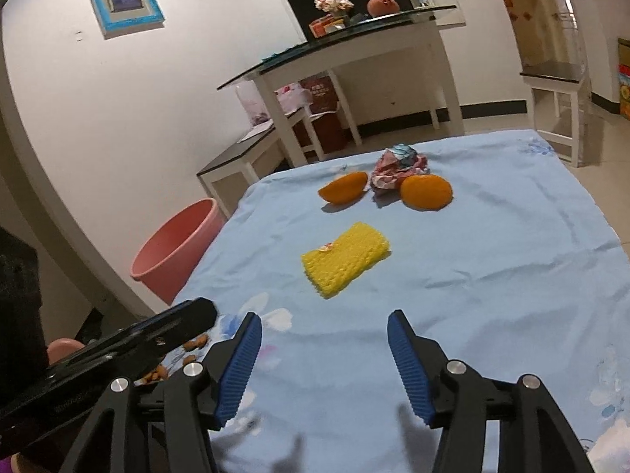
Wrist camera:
Operator: How far into the scene is the pink bin, counting from the camera?
Robot: 361mm, roughly.
Operator: How long is the yellow wrapper please?
Robot: Probably 82mm.
Operator: Between the pink bin at (167, 258) and the yellow wrapper at (334, 265), how far is it?
Robot: About 273mm, straight-line.
Operator: Looking at this photo, what's the depth of the light blue cloth?
Robot: Somewhere near 165mm.
